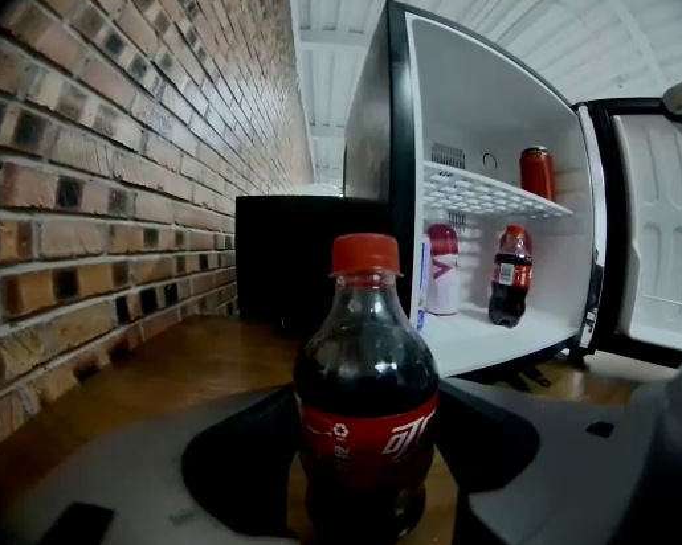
Looking at this photo, what's the depth of the white bottle in centimeters? A rough figure will do. If something is missing from the image, reply NOT_FOUND. 31cm
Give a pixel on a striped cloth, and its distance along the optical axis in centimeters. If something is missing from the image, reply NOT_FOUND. NOT_FOUND
The point at (237,389) further away than the cola bottle at pixel (364,402)? (Y/N)
If something is missing from the image, reply NOT_FOUND. Y
Say the depth of the point at (358,293). Measure in centimeters. A rough figure will do. 8cm
